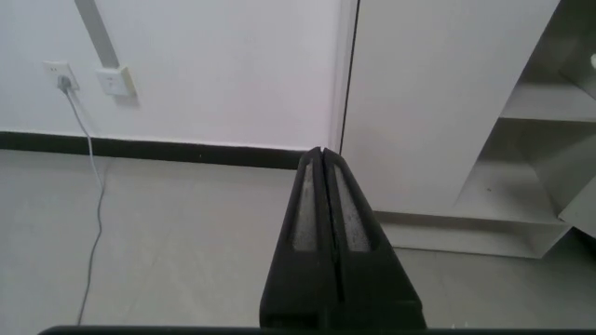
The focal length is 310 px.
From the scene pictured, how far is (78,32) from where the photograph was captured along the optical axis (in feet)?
2.15

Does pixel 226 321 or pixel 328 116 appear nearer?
pixel 226 321

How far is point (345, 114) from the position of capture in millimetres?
460

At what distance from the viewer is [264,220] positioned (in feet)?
2.39

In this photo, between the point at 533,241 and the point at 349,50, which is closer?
the point at 349,50

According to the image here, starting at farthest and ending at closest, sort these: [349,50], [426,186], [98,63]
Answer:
[98,63] > [426,186] > [349,50]

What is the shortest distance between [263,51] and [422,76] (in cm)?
36.8

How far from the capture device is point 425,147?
1.604 ft

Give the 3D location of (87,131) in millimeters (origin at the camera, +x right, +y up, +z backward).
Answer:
(-569, 109, -813)

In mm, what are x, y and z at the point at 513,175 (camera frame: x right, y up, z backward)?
(478, -8, -658)

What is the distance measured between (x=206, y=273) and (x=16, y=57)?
0.68 metres

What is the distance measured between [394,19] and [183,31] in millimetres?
464

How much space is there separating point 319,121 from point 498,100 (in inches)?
15.84

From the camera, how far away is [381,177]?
53.9cm

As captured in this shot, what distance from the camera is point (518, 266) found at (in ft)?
2.14

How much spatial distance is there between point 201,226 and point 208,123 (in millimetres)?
262

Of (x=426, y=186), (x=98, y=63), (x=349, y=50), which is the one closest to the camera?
(x=349, y=50)

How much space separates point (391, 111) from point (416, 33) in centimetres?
11.2

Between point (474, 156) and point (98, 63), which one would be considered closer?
point (474, 156)

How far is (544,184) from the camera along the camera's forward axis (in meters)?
0.63

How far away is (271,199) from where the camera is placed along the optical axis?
771mm

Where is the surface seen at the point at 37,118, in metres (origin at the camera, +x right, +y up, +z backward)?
(-0.696, 0.143, -0.803)

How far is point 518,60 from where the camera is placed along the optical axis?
387 mm
